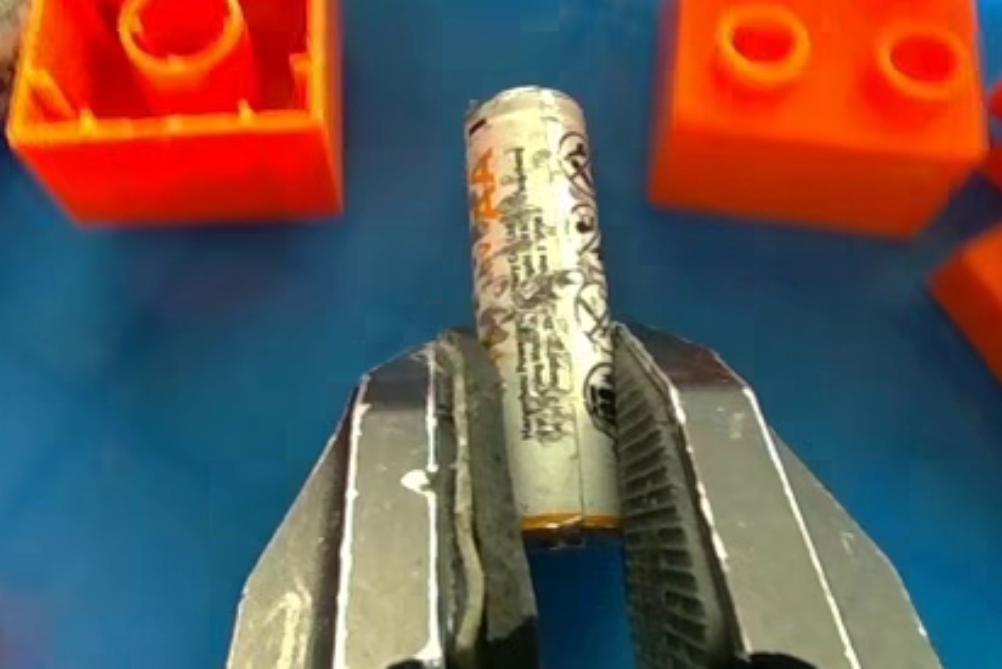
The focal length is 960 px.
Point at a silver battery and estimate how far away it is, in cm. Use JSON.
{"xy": [543, 295], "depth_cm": 9.7}
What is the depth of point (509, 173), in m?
0.102
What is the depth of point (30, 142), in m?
0.099
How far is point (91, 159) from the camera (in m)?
0.103
